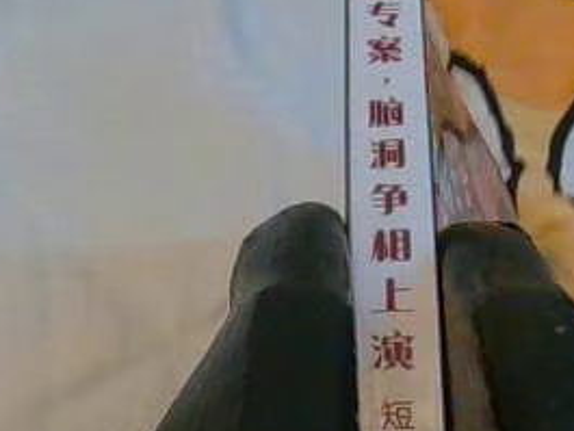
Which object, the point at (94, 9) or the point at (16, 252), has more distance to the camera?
Comparing the point at (94, 9) with the point at (16, 252), the object at greater depth is the point at (94, 9).
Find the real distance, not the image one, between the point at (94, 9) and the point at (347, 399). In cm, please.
The distance of the point at (94, 9) from the point at (347, 399) is about 30.5 centimetres.
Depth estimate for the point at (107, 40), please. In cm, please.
The point at (107, 40) sits 33.0 centimetres from the camera.
